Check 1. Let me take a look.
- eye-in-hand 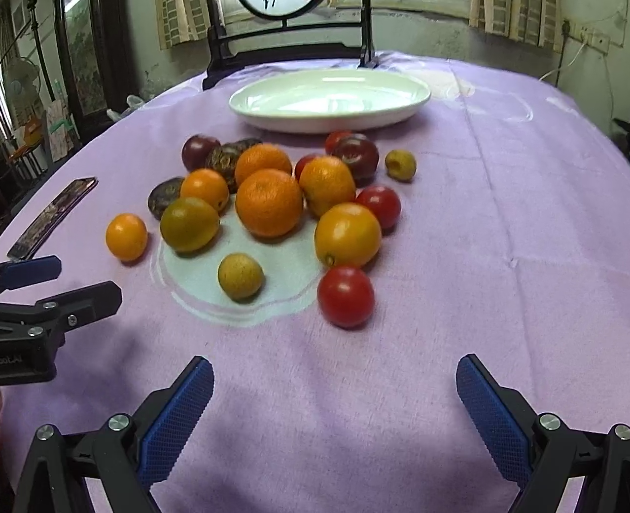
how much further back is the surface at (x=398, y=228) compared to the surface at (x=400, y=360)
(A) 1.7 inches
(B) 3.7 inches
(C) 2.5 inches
(C)
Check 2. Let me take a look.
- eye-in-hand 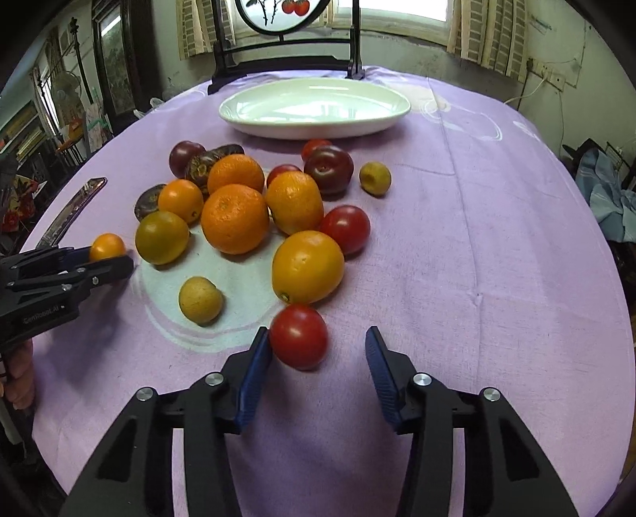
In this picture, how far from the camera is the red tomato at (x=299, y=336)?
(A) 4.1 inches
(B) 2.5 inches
(A)
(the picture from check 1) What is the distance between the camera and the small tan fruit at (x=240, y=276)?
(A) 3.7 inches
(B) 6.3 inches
(B)
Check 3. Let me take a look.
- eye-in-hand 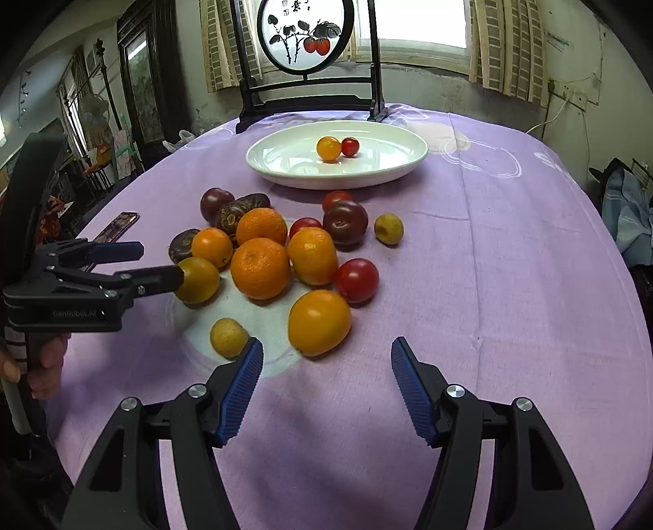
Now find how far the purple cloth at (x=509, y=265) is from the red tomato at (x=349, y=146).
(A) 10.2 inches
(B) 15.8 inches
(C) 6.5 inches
(A)
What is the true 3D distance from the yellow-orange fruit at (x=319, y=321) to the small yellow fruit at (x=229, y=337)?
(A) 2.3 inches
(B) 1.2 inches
(A)
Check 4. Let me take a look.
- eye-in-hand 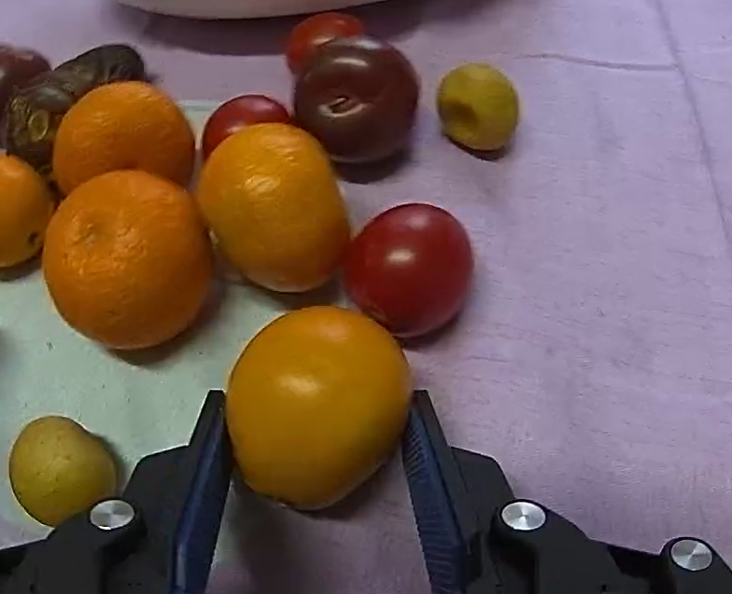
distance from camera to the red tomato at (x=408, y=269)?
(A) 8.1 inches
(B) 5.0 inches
(B)
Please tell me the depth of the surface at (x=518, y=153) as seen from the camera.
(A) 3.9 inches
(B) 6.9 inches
(B)
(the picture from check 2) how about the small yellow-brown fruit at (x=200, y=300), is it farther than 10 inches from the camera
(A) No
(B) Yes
(A)
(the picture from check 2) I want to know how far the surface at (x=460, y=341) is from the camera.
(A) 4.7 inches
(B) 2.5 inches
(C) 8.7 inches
(A)
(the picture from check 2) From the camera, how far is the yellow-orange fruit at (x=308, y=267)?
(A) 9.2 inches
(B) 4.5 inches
(B)
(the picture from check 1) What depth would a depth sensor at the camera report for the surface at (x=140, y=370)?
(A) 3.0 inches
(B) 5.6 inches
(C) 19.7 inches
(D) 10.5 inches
(B)
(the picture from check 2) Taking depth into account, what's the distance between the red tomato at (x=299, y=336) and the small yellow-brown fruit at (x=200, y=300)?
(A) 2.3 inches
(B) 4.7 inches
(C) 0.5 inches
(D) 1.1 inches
(A)
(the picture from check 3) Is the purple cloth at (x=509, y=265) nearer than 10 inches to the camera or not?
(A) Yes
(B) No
(A)
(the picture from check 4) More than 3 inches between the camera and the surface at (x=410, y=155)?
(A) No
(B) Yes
(B)
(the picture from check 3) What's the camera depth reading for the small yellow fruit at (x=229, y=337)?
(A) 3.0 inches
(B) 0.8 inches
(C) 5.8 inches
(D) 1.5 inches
(C)
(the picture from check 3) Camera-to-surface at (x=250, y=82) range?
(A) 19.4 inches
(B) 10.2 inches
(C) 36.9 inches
(A)
